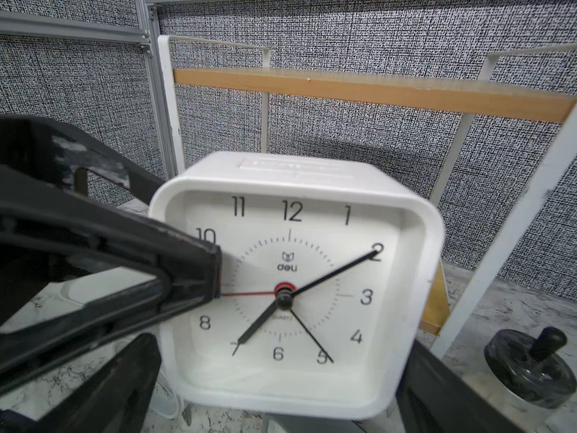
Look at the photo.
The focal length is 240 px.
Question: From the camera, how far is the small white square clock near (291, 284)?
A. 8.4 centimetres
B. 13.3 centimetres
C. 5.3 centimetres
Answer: A.

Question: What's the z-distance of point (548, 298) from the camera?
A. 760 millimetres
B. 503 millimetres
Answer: B.

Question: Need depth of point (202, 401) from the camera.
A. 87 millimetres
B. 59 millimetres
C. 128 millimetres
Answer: A.

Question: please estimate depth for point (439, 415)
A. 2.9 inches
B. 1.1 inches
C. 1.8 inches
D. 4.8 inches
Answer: A.

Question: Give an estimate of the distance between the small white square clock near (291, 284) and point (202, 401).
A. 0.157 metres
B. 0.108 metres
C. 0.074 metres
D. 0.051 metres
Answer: D.

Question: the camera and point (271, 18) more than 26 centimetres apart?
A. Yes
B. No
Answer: A.

